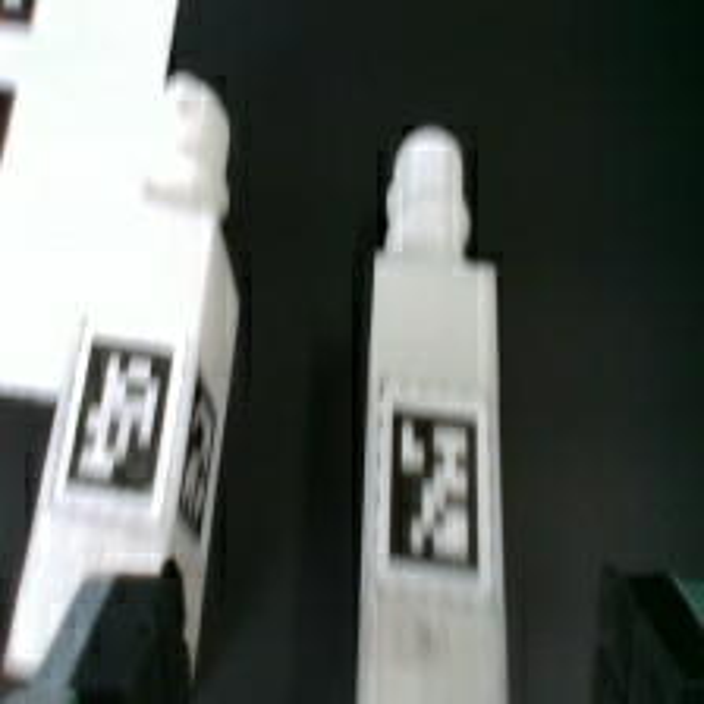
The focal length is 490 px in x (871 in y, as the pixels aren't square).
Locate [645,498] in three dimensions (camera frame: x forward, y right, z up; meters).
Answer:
(0.144, 0.084, -0.025)

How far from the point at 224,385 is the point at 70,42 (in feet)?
0.31

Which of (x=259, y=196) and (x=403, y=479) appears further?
(x=259, y=196)

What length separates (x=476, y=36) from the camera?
17.9 centimetres

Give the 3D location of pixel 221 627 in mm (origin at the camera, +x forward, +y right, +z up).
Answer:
(133, -36, -42)

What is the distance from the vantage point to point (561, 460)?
14.6 cm

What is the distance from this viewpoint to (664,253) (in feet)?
0.53

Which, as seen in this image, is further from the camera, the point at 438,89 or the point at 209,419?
the point at 438,89

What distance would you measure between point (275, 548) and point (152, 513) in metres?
0.04

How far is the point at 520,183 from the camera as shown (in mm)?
166

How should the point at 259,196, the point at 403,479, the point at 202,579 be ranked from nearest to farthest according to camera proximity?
1. the point at 403,479
2. the point at 202,579
3. the point at 259,196

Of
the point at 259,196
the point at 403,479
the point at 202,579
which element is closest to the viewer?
the point at 403,479

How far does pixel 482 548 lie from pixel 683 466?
7.8cm

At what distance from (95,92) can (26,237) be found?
35 mm

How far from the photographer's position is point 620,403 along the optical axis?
0.494 feet

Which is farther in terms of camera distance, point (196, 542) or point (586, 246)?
point (586, 246)

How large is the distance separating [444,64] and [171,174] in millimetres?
96

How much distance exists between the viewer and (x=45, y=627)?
0.10 m

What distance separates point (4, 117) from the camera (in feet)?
0.54

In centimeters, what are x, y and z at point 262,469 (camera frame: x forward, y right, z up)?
(14.3, -2.7, -2.0)

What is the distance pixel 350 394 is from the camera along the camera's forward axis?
0.15m

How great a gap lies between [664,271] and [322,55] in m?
0.12

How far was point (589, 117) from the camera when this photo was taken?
173 mm
